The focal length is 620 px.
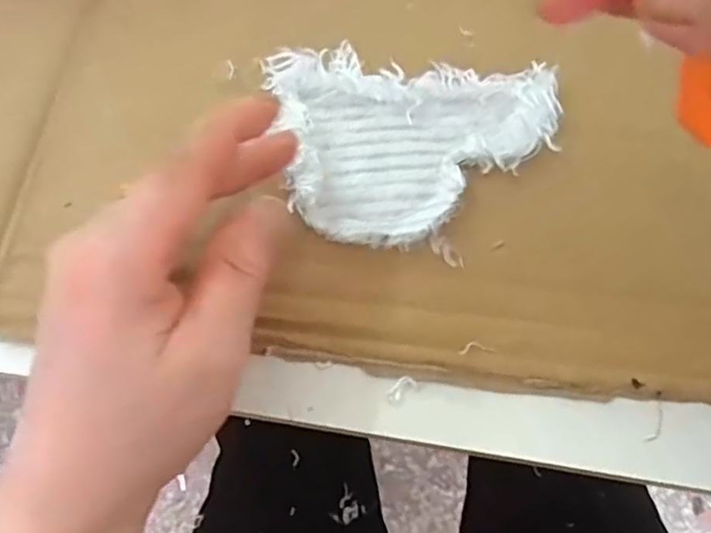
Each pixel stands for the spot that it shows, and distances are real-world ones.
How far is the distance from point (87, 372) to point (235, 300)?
4.6 centimetres

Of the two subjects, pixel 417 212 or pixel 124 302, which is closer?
pixel 124 302

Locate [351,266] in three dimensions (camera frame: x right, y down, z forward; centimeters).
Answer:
(-0.1, 0.0, 25.7)

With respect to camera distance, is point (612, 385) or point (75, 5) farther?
point (75, 5)

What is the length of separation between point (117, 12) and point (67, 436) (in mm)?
212

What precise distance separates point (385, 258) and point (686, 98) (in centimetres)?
12.4

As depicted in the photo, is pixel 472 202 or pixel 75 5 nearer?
pixel 472 202

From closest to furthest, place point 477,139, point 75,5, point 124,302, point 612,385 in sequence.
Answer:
point 124,302
point 612,385
point 477,139
point 75,5

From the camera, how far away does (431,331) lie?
248mm

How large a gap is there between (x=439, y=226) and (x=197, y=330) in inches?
4.48

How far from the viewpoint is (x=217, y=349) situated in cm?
19.1

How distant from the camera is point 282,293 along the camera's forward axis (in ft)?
0.838

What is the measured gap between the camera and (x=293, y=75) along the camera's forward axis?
280mm

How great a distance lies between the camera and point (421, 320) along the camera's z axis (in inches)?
9.82

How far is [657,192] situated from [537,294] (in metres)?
0.071

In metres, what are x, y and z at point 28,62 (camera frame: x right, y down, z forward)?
(-0.152, -0.095, 0.302)

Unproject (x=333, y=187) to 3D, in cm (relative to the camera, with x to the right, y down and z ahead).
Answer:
(-0.9, -3.4, 26.5)

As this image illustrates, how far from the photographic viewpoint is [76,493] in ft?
0.612

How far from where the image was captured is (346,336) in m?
0.250

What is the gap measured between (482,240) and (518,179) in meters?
0.035

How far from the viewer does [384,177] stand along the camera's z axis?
0.882 feet

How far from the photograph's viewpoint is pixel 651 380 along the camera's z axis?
24.0cm

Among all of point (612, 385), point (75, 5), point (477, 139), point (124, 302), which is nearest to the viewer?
point (124, 302)
